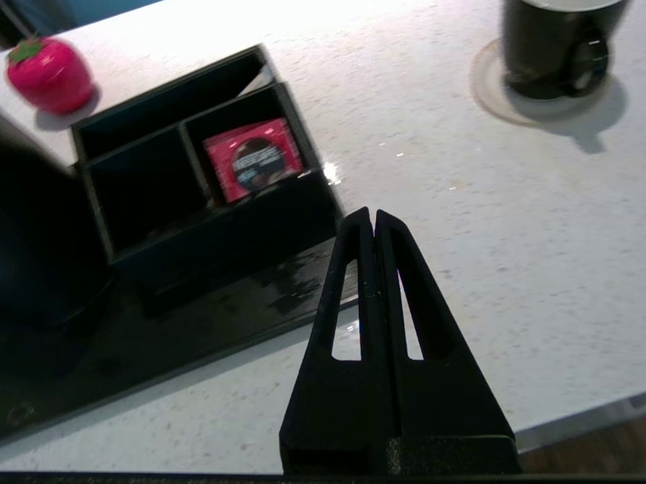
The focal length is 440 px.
Do you think the surface at 488,63 or the surface at 132,101 is closer to the camera?
Answer:
surface at 132,101
How far does the camera sit from the black tray at 39,383 (centimetres)? Leave out the unit.
Answer:
34.3
Looking at this photo, what's the depth of the surface at 252,456 (centimetres)? Leave out the unit.
Answer:
29.2
Depth check: which is nearer the camera, the surface at 590,286 or the surface at 406,124?
Answer:
surface at 590,286
How far is it from the surface at 488,63 over to the black tray at 39,383 (centimetres)? Leave out the unit.
Answer:
48.2
Range to the surface at 101,46 (centimetres)? Leave out the unit.
Answer:
54.2
I want to know how far the surface at 622,118 is from the camera. Give it in centimetres. Leave out the unit.
Answer:
36.1
